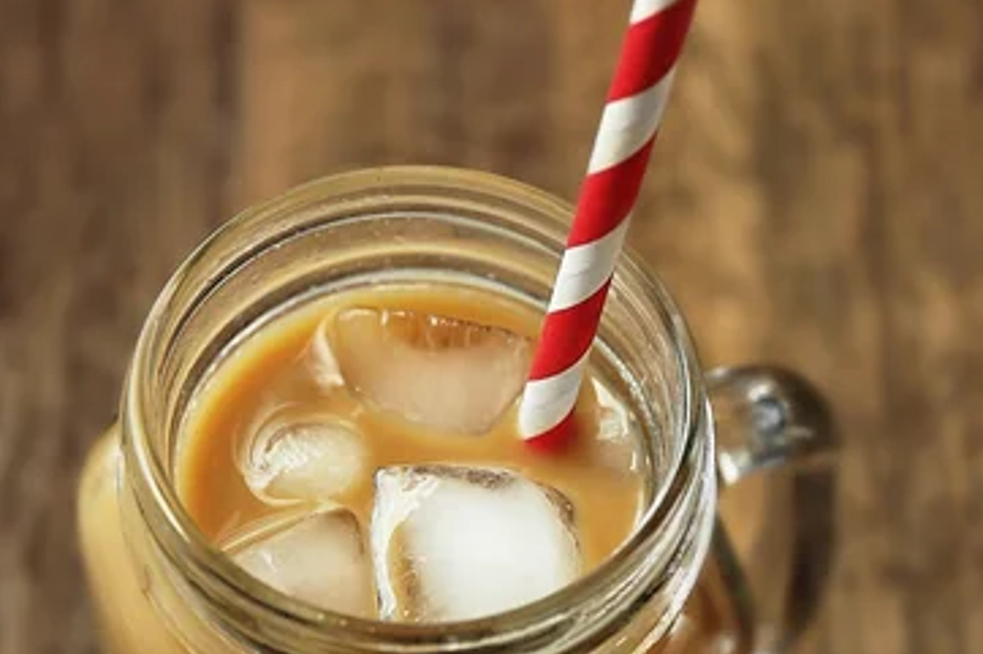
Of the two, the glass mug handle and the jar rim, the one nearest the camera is the jar rim.
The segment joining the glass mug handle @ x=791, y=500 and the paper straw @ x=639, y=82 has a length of 0.11 metres.
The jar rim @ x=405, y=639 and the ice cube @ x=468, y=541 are 0.03 metres apart.
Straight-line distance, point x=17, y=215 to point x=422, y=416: 0.14 metres.
